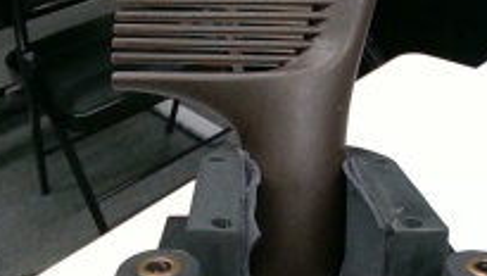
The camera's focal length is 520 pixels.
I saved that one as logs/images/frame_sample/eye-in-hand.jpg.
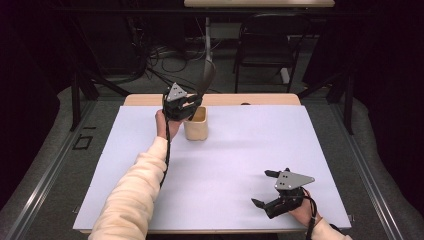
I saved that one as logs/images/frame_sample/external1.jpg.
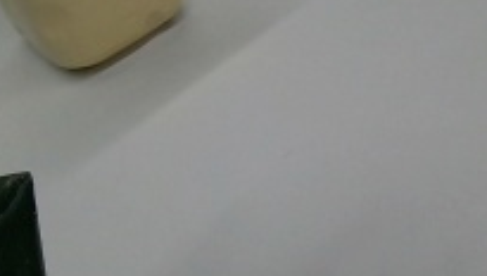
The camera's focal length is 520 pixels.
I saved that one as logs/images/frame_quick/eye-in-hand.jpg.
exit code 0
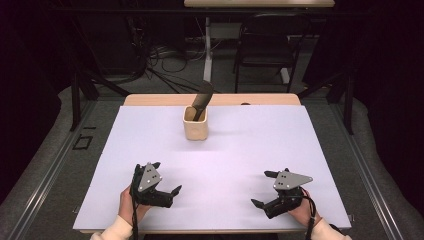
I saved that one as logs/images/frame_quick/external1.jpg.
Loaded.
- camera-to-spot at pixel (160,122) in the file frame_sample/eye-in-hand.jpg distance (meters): 1.72
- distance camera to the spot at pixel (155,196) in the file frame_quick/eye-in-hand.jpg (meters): 0.21
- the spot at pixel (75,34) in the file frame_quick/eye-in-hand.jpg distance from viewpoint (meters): 0.25
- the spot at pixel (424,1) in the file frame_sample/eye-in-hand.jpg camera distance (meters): 1.38
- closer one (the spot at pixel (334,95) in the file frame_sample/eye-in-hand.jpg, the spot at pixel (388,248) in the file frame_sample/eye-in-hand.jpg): spot at pixel (388,248) in the file frame_sample/eye-in-hand.jpg
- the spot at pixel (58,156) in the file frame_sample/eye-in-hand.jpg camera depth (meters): 1.63
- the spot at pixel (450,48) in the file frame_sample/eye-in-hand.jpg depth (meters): 1.36
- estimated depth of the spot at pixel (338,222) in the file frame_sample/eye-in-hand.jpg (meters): 0.10
